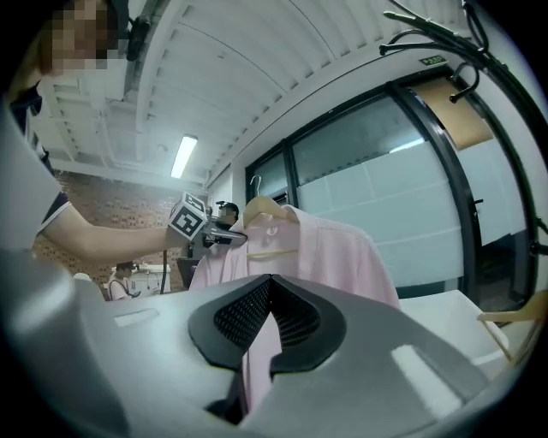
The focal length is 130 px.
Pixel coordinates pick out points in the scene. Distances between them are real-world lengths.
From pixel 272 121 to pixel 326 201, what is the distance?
1258 mm

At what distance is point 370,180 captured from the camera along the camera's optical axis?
1034 millimetres

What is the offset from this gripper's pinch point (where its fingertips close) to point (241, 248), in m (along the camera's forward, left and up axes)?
(0.227, 0.080, -0.037)

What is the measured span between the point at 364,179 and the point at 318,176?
0.525 metres

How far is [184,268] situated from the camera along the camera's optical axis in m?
1.599

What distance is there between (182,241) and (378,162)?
4.993 ft

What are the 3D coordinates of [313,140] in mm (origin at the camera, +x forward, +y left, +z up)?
(1554, -538, 996)

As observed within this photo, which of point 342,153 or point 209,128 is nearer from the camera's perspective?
point 342,153

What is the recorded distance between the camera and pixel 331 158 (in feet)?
4.481

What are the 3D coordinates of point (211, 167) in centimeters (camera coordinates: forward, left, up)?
(266.5, 139.2, 107.9)

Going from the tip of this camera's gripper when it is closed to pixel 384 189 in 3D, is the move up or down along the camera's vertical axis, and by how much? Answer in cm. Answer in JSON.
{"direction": "up", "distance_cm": 28.2}

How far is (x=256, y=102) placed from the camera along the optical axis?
1391mm

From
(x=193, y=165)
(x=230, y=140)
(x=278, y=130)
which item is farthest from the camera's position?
(x=193, y=165)

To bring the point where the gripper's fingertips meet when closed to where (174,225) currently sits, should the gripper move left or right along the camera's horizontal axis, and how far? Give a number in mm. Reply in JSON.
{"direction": "left", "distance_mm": 212}

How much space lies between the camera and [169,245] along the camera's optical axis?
27.1 centimetres

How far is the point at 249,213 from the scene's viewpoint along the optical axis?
34.0 centimetres

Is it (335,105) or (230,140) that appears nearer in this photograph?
(335,105)

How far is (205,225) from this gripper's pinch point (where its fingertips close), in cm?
24.8

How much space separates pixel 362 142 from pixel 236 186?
77.32 inches

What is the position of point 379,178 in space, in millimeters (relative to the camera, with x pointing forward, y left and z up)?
(974, -979, 338)

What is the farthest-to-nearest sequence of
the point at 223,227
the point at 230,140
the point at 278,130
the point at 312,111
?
the point at 230,140, the point at 278,130, the point at 312,111, the point at 223,227

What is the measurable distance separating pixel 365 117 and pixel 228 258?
1.862m

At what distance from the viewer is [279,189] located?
183.4 centimetres

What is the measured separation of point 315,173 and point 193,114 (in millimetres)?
1864

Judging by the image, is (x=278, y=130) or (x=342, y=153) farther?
(x=278, y=130)

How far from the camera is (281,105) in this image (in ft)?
4.549

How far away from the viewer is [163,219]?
7.469 ft
